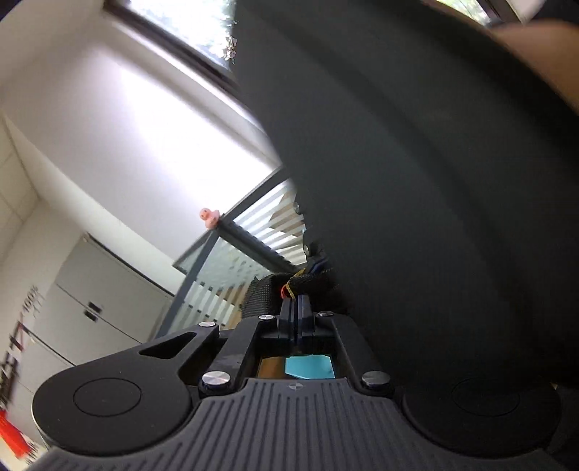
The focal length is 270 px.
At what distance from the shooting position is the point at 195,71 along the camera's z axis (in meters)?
1.40

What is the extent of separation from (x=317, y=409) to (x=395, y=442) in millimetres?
20

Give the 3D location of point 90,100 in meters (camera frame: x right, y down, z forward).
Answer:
(-1.191, -0.806, 1.066)

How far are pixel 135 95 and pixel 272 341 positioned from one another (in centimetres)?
175.5

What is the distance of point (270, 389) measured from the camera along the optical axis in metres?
0.06

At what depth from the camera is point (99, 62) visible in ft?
3.62

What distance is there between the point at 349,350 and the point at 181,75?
1.86 meters

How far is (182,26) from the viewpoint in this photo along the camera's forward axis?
1.20m

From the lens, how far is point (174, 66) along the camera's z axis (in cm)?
134.9

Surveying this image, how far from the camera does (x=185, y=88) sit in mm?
1444

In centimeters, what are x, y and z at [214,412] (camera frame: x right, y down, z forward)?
(-1.9, 3.9, 5.0)

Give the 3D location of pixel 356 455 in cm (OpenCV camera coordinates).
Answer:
(1.1, 4.2, 3.9)

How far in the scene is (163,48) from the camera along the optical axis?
1287 millimetres

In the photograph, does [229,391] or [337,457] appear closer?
[337,457]

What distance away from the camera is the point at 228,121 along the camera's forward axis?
1551mm

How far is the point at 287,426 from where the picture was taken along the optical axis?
0.157ft

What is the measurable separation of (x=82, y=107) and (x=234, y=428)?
174.2cm

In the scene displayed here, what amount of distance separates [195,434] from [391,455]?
0.130 feet
